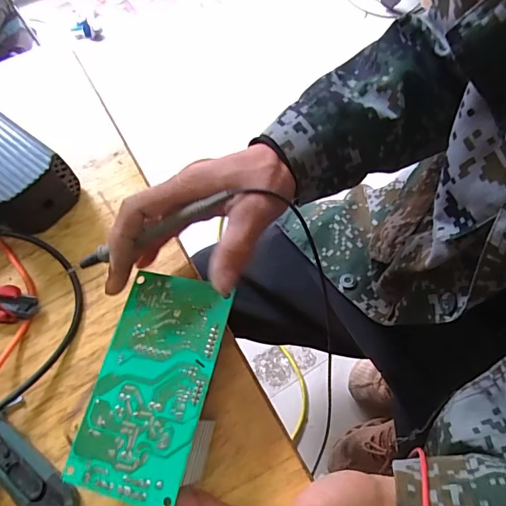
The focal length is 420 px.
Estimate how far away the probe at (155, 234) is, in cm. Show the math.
Edges: (79, 267), (234, 194)
Actual span ≈ 12.7 cm
Span in the image = √((234 - 79)² + (267 - 194)²) = 171 px
Depth = focal length × actual span / span in the image = 420 × 12.7 / 171 = 31.2 cm
